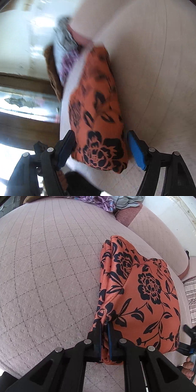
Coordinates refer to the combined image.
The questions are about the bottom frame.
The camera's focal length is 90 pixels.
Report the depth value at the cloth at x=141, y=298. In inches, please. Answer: 5.4 inches
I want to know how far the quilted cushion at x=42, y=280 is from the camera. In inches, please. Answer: 4.5 inches
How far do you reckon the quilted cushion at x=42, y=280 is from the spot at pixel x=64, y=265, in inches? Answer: 1.8 inches
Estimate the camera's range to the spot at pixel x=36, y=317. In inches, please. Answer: 3.7 inches
